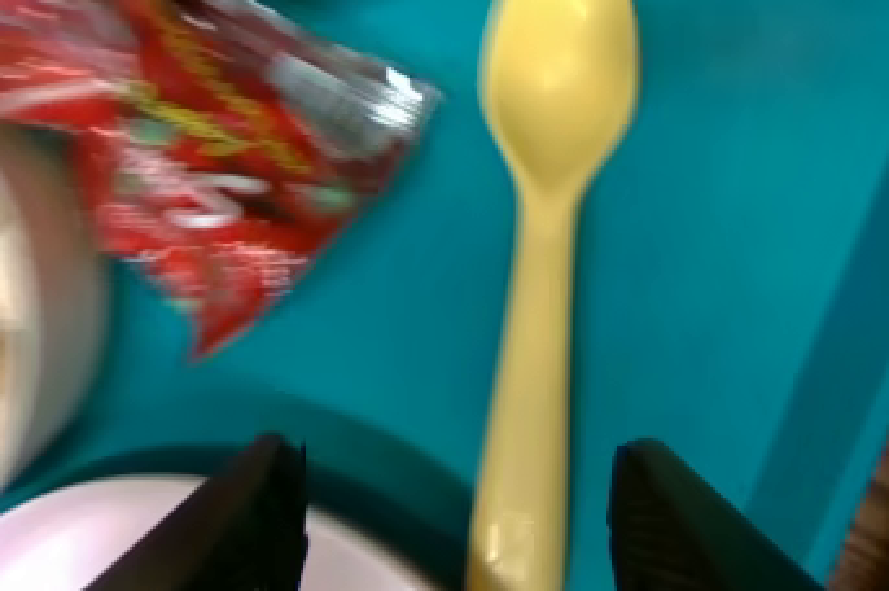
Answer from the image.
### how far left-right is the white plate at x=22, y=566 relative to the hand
4.3 in left

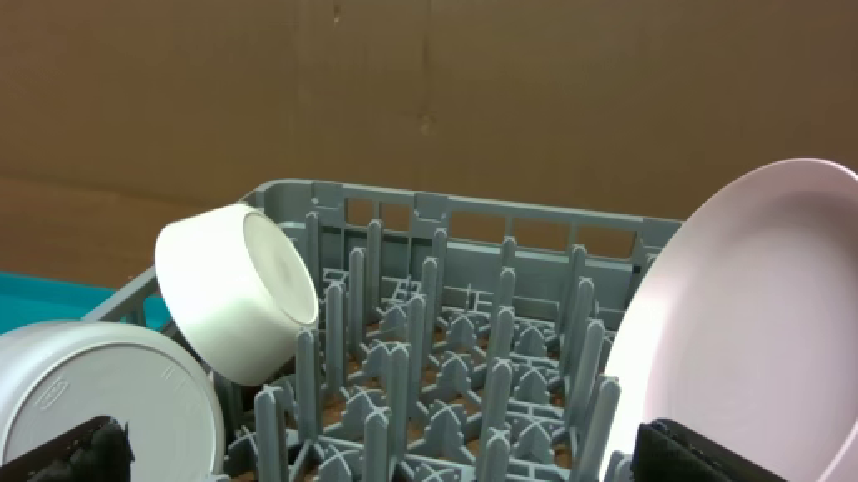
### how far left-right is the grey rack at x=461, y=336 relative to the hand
2.4 in right

